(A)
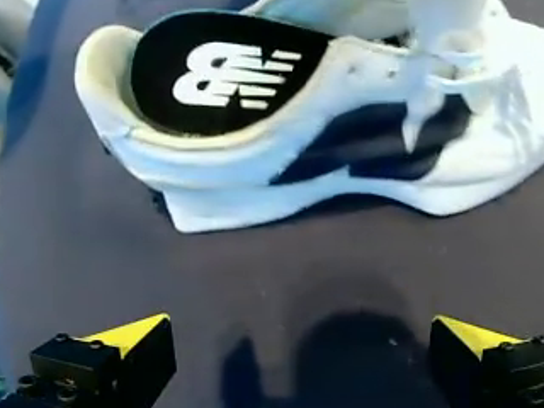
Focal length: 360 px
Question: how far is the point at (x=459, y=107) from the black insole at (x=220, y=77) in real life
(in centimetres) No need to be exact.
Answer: 11

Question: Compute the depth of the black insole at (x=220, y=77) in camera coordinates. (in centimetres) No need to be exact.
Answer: 16

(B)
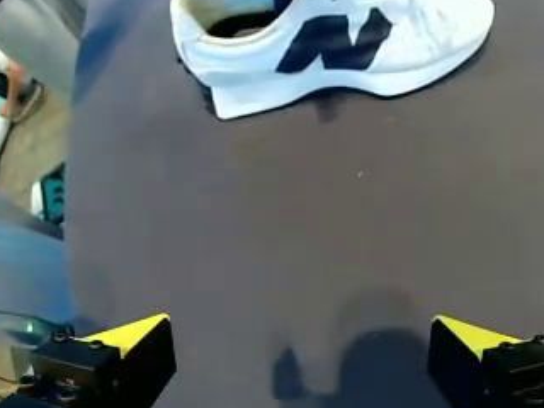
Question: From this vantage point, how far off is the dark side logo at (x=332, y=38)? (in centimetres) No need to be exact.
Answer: 25

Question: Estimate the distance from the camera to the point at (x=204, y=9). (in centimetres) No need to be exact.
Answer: 27

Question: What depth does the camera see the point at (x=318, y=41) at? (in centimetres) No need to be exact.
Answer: 25

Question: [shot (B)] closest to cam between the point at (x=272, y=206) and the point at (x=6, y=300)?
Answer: point at (x=272, y=206)

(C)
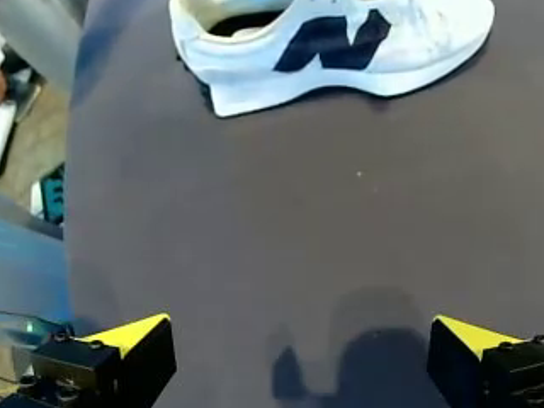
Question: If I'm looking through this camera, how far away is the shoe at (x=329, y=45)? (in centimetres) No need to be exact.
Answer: 26

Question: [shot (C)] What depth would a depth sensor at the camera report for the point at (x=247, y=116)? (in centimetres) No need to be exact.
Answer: 33

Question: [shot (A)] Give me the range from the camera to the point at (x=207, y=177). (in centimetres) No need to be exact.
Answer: 16

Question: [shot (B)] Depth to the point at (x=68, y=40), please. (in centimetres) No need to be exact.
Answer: 85

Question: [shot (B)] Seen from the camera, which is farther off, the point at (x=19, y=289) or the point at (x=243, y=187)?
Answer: point at (x=19, y=289)

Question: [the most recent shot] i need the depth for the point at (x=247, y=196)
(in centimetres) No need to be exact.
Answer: 30

